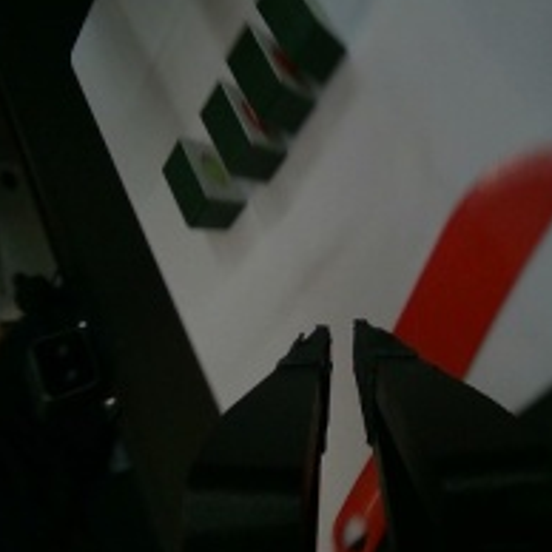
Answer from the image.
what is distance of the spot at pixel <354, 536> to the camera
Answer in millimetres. 241
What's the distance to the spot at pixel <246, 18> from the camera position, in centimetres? 31.0
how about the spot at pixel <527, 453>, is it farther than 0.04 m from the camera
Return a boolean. true
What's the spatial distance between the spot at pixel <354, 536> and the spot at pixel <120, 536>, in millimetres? 168
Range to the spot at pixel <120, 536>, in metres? 0.311
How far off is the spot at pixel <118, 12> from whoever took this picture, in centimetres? 36.6
